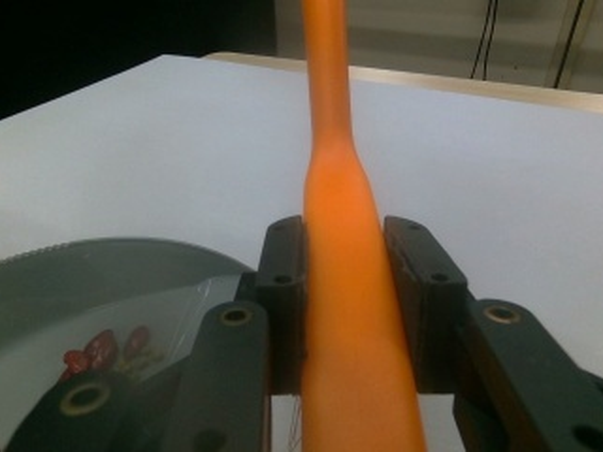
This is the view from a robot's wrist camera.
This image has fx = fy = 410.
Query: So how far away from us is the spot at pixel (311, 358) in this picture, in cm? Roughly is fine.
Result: 8 cm
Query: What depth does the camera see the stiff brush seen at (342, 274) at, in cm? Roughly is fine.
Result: 9 cm
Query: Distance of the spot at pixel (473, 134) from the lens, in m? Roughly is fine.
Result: 0.32 m
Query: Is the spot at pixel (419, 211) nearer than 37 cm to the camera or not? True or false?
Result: true
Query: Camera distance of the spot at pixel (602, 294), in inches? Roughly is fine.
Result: 7 in
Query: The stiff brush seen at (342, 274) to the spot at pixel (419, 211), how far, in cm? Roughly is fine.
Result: 17 cm
